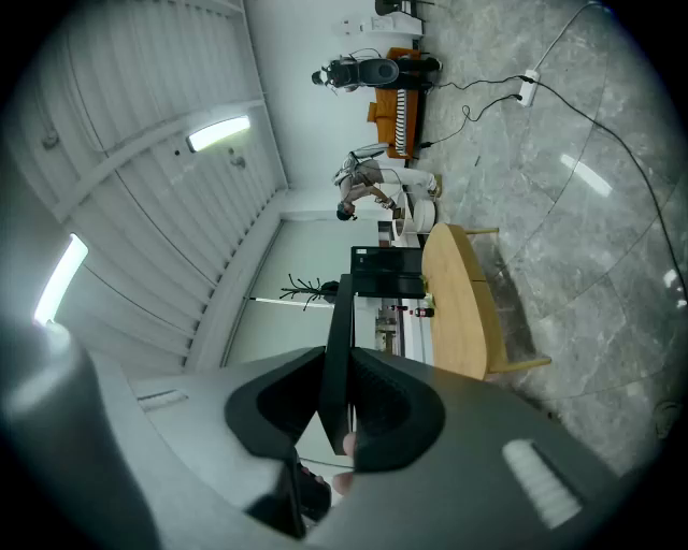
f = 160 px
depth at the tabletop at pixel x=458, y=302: 0.69 m
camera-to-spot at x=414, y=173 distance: 1.61 m
